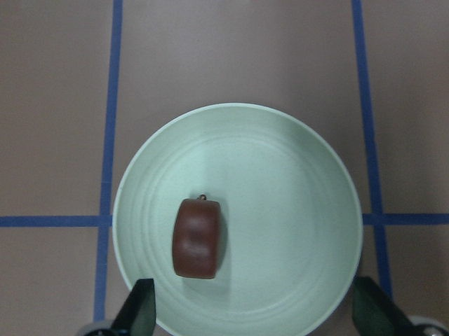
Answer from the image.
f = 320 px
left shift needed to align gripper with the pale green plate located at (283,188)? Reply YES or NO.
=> NO.
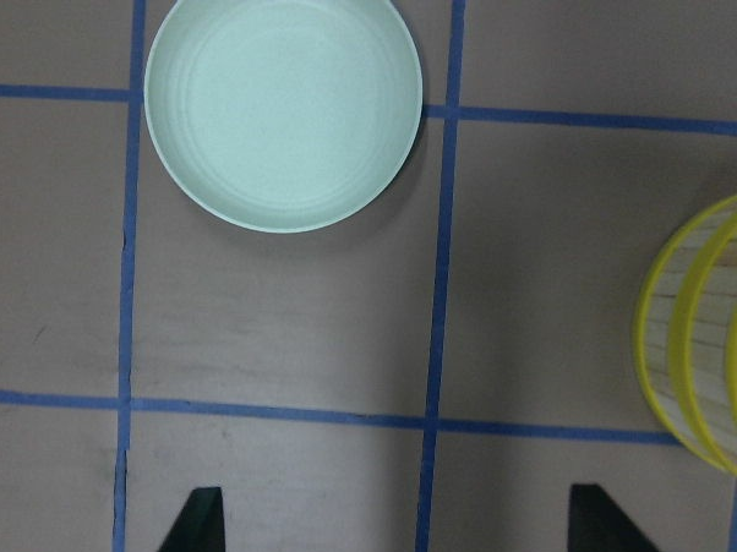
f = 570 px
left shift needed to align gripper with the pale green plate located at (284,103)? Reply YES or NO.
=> YES.
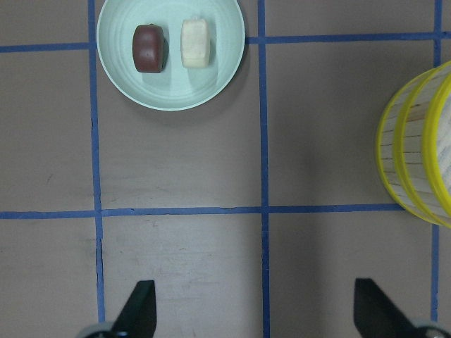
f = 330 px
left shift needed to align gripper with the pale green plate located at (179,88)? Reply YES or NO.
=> YES.
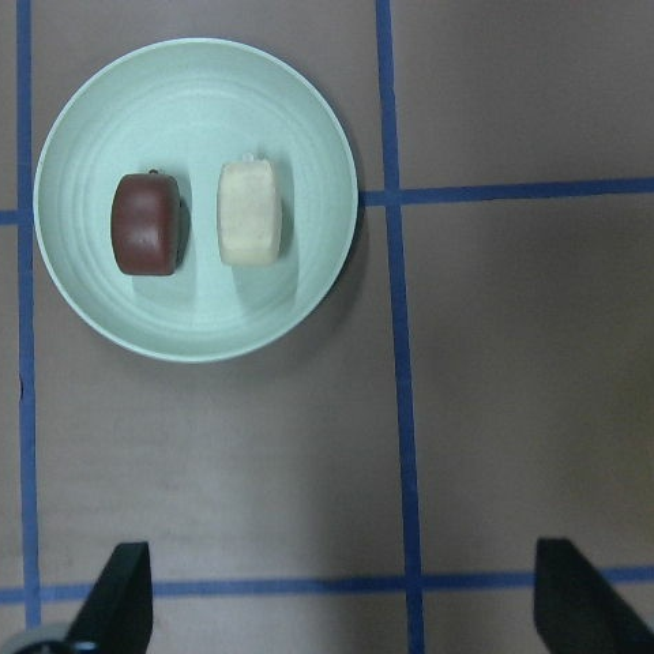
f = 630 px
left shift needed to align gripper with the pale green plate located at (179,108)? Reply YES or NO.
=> YES.
